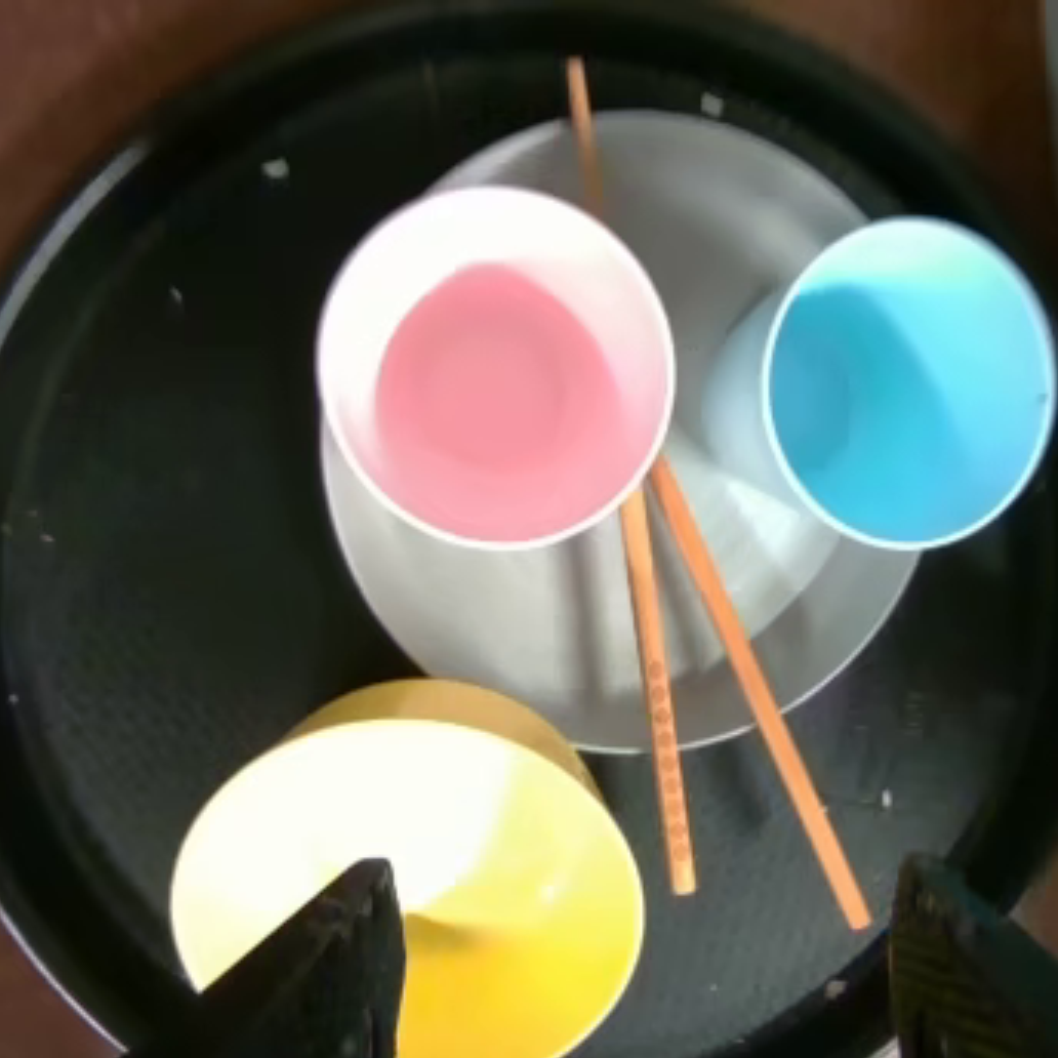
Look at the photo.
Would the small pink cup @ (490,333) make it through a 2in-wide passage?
no

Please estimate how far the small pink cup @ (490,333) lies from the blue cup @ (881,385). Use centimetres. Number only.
11.6

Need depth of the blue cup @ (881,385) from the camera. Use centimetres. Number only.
29.9

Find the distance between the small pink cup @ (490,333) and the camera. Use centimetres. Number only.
27.7

